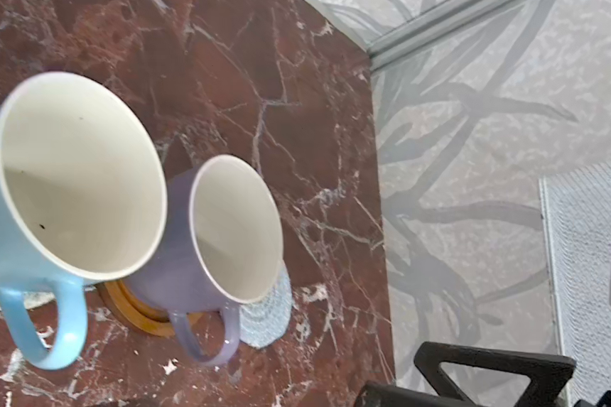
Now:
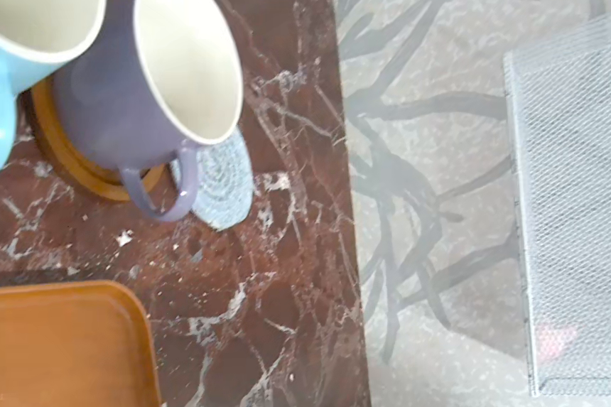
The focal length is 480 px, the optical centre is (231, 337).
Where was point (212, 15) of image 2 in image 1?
[259, 195]
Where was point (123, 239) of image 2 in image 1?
[169, 368]
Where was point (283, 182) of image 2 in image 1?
[320, 293]
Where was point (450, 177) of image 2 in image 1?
[488, 281]
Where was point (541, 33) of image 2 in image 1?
[578, 151]
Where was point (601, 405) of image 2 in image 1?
out of view
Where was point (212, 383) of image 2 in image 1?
out of view
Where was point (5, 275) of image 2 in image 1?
out of view
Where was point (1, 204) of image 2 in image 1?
hidden
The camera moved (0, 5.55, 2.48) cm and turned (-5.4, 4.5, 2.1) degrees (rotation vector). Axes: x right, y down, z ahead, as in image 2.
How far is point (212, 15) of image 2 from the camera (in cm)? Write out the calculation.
In image 1: (259, 195)
Lens distortion: small, but non-square pixels can throw off triangulation
Estimated depth: about 29.0 cm
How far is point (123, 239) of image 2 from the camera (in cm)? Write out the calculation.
In image 1: (169, 368)
Lens distortion: small, but non-square pixels can throw off triangulation
Estimated depth: about 34.6 cm
